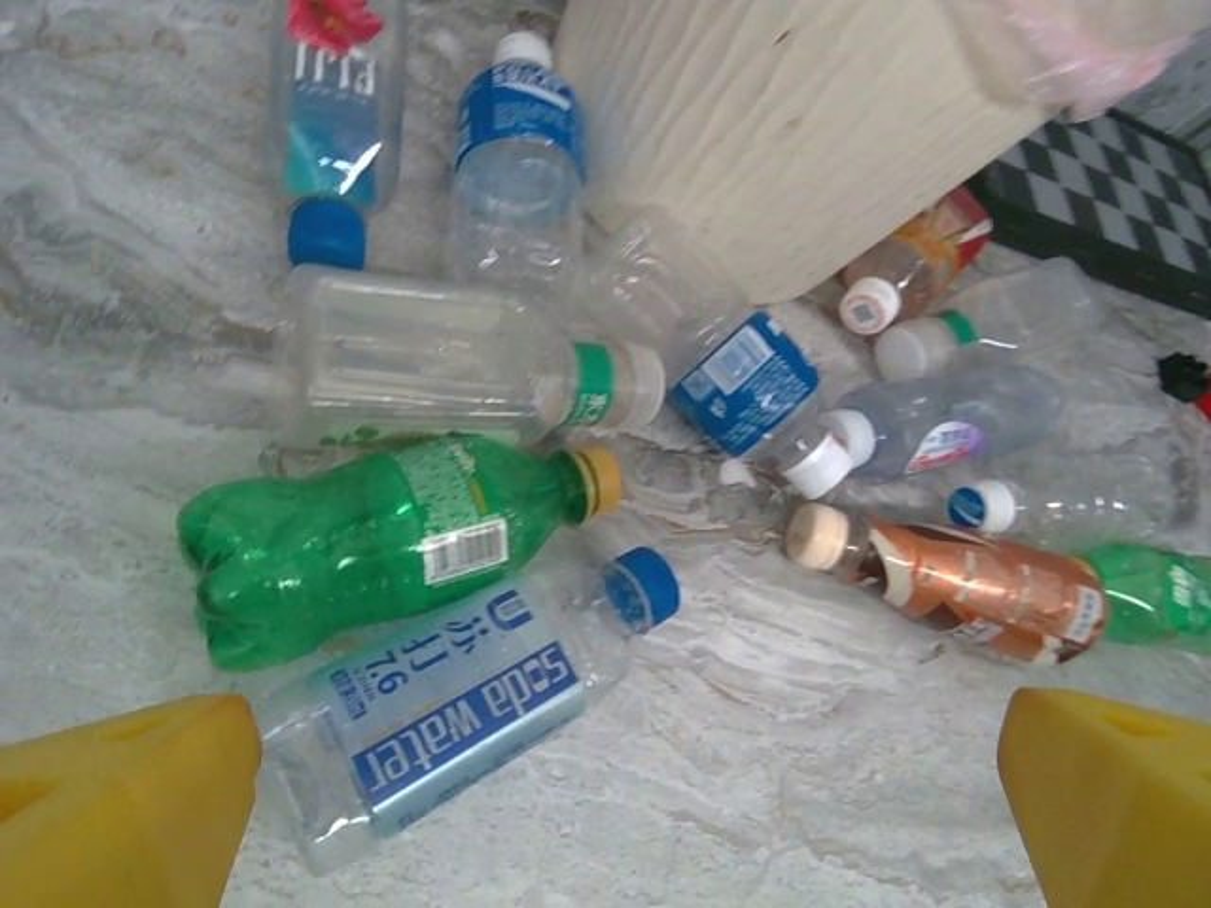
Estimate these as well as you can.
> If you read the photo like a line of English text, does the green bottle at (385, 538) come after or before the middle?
before
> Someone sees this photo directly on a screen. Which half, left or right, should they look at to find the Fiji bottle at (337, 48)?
left
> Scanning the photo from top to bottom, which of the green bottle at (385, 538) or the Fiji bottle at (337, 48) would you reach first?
the Fiji bottle
